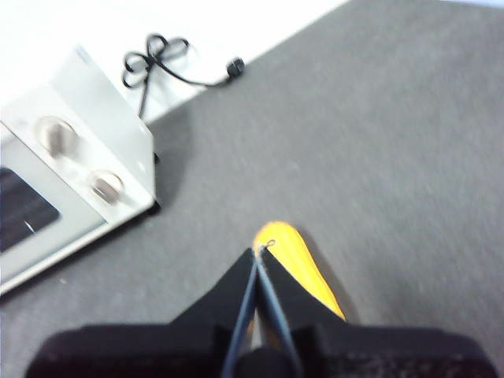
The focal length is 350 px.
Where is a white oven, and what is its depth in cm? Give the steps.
Pixel: (77, 161)
Endpoints: (11, 102), (91, 240)
Size in pixels = √((91 - 11)² + (240 - 102)²) = 160 px
Real size ≈ 18.5 cm
Depth = focal length · real size / size in pixels = 350 · 18.5 / 160 = 40.5 cm
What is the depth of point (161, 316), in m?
0.34
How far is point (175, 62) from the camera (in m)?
0.72
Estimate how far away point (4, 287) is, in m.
0.45
